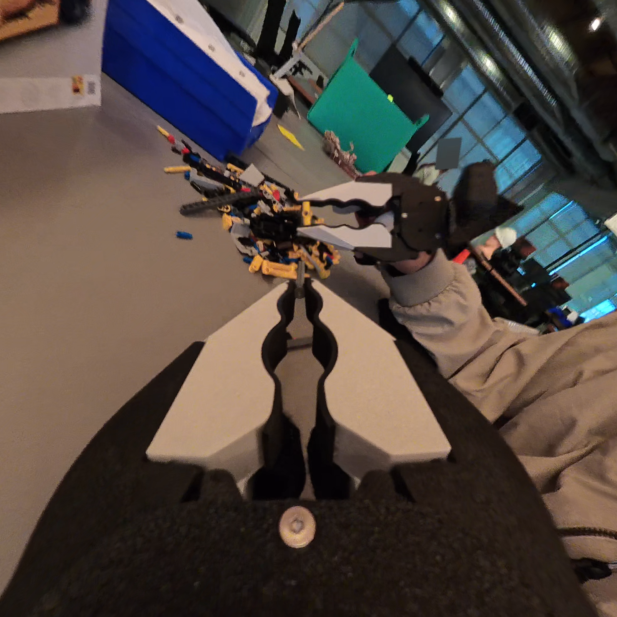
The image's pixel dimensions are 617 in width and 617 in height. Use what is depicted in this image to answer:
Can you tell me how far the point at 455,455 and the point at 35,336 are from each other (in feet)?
0.667

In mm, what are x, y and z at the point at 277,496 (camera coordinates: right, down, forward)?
(-20, 119, 195)

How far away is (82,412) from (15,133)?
0.241m

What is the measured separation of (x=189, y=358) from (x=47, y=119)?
1.087ft

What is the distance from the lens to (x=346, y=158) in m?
1.216

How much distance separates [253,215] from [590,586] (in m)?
0.466

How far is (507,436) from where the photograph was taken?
402 mm

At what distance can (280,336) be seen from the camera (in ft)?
0.331

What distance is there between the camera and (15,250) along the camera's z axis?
0.609 feet

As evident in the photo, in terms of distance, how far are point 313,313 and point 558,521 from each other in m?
0.344

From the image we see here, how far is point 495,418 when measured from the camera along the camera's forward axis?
0.417 meters

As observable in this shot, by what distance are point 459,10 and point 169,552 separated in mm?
6722

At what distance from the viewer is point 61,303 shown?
0.601 ft

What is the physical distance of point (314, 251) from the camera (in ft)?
1.449

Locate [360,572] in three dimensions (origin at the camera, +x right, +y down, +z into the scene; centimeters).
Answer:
(0.7, 3.8, 4.5)

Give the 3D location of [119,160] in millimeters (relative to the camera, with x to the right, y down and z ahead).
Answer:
(-189, -147, 306)

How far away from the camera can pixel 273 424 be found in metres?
0.071

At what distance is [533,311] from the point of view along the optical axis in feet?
11.634
